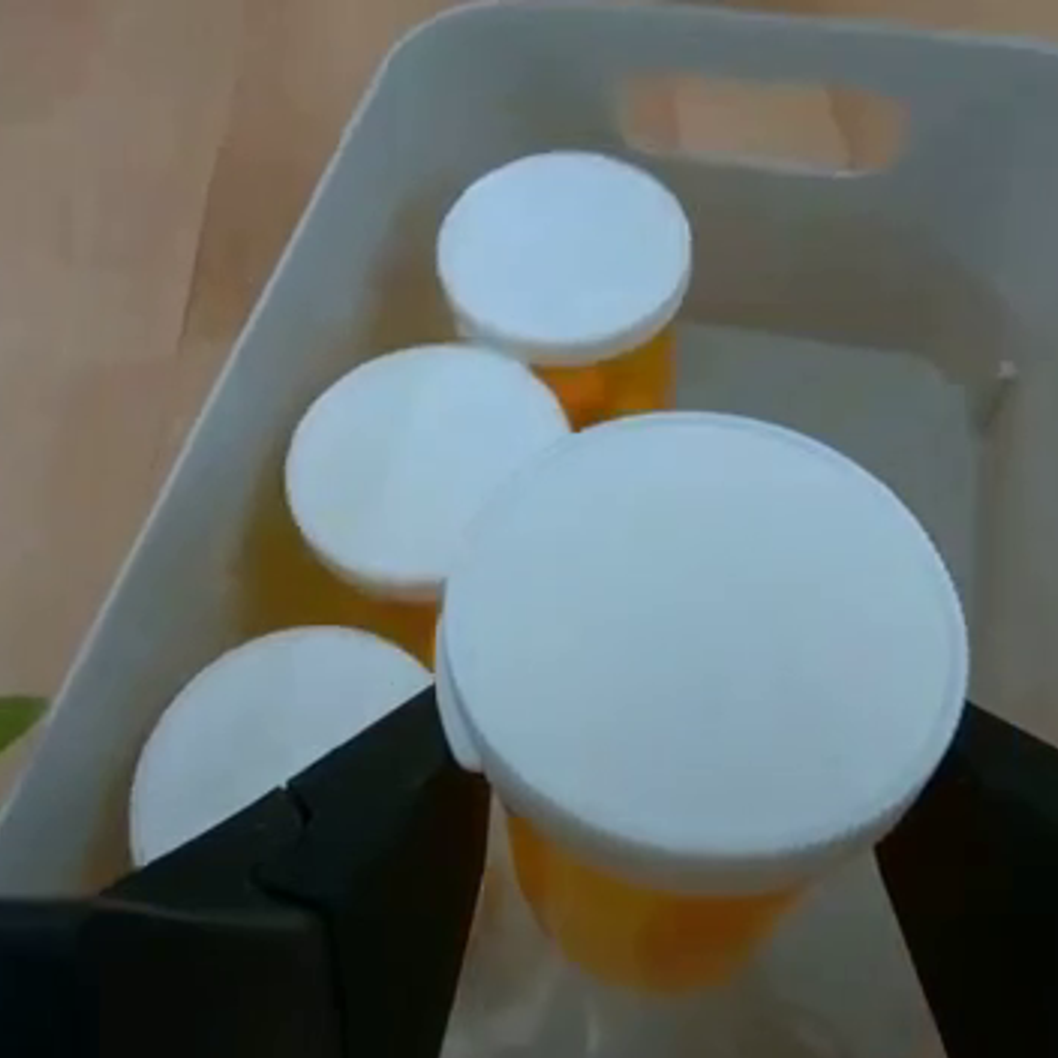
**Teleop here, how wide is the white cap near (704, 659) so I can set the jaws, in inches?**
1.6in

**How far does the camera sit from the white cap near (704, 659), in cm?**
7.7cm

